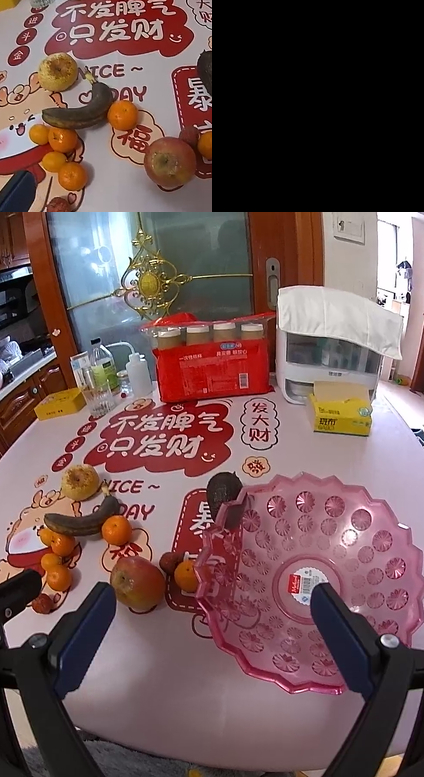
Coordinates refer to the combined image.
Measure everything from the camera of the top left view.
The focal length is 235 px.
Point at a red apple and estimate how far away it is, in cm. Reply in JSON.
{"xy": [169, 162], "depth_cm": 27.2}
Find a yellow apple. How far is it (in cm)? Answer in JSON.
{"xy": [58, 71], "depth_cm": 37.4}
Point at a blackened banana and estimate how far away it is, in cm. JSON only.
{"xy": [81, 110], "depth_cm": 32.3}
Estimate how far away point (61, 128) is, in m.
0.317
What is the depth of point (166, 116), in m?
0.365
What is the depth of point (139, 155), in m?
0.333
